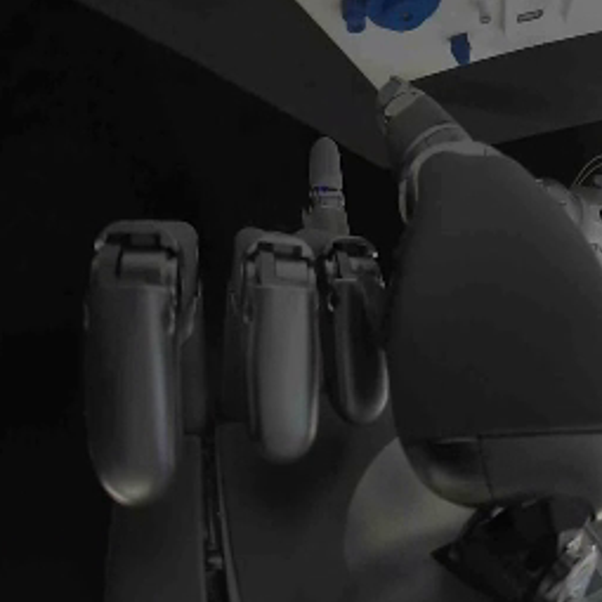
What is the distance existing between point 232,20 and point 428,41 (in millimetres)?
189

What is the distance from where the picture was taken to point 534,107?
39.5 cm

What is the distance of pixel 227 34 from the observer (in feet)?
0.77

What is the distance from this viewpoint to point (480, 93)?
354 mm

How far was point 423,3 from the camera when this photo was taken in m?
0.17

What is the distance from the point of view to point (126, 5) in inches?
7.39

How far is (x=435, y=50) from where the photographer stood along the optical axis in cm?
25.9

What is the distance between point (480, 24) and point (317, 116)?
0.25m

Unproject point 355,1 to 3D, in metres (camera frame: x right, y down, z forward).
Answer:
(0.033, -0.178, 0.188)

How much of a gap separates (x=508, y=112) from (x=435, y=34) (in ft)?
0.99

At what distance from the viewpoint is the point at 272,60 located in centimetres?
28.1

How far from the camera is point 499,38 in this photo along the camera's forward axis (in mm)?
229

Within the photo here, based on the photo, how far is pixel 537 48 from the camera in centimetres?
23.6

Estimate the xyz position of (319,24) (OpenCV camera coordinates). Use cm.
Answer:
(0.8, -18.4, 22.3)

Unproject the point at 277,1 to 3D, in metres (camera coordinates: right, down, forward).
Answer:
(-0.028, -0.182, 0.200)
